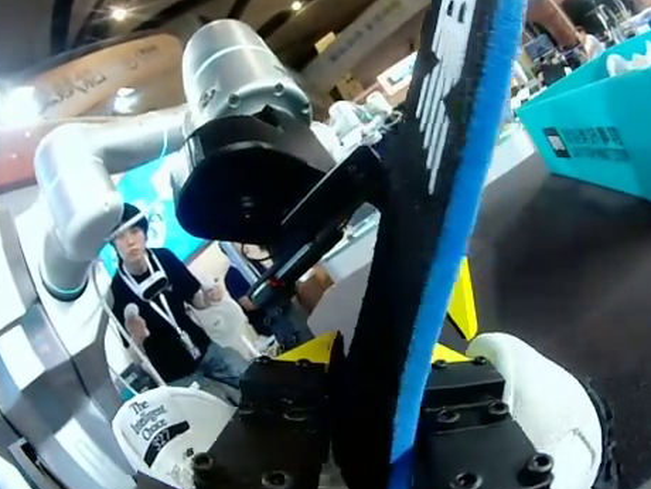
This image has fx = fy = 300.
Which one is closer to the lens, the spot at pixel (593,214) or the spot at pixel (614,109), in this image? Answer in a sentence. -> The spot at pixel (614,109) is the nearer one.
Looking at this photo, what's the depth of the spot at pixel (538,221)? Answer in a sentence. -> I'd estimate 0.344 m.
Measured from the camera, is the spot at pixel (154,192) farther than the spot at pixel (544,311)? -> yes
What depth would a depth sensor at the camera report for the spot at pixel (353,238)? Tell me briefly. -> About 1.357 m from the camera.
what depth is the spot at pixel (201,68) at
Answer in a sentence. -> The spot at pixel (201,68) sits about 0.213 m away.
If you measured straight from the spot at pixel (154,192) to the spot at pixel (544,311) with a ruler, what would you get? Answer in a sentence. -> I'd say 1.708 m.
